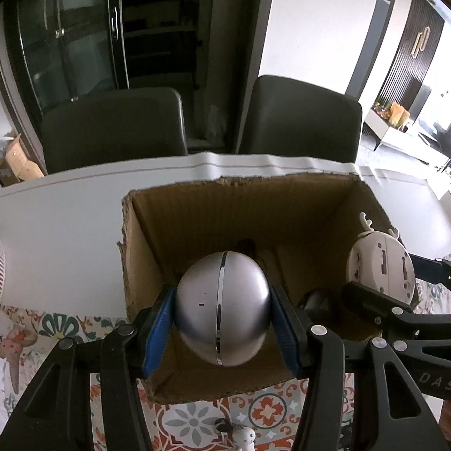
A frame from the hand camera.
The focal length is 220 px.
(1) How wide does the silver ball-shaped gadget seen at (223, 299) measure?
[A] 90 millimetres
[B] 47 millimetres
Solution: B
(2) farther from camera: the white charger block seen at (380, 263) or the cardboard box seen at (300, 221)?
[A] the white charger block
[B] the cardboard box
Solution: B
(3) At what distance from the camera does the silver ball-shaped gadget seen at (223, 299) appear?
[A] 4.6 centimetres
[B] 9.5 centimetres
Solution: B
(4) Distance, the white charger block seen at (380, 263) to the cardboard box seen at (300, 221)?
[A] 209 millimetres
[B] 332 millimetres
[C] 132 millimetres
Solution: C
